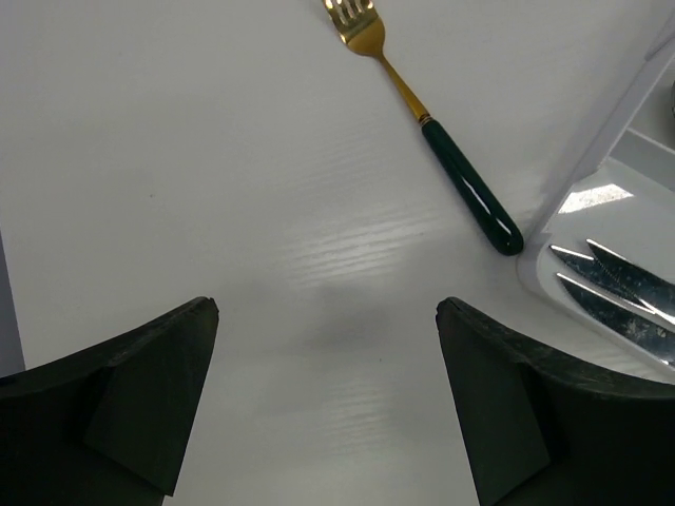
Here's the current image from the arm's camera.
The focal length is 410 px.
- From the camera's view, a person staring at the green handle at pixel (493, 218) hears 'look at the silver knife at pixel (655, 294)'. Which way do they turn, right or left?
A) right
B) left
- A) right
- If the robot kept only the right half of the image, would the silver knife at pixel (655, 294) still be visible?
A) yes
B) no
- A) yes
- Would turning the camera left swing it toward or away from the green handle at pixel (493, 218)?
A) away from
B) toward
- A) away from
